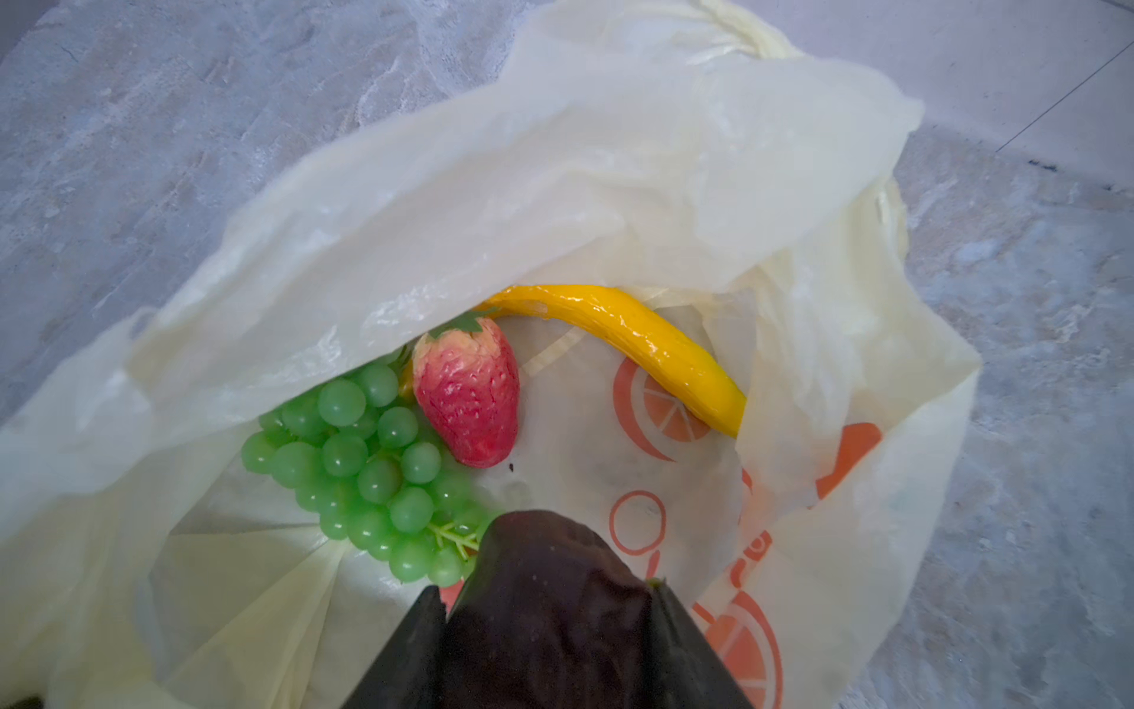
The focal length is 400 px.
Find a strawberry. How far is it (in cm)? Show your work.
Position in the image: (466, 370)
Edges: (426, 416), (518, 371)
Size in pixels = sqrt((518 - 426)^2 + (416 - 371)^2) = 102 px
Real size ≈ 4.6 cm
Distance from the camera = focal length * real size / size in pixels = 400 * 4.6 / 102 = 18.0 cm
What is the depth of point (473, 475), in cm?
20.4
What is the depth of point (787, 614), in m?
0.132
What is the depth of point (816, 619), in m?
0.130
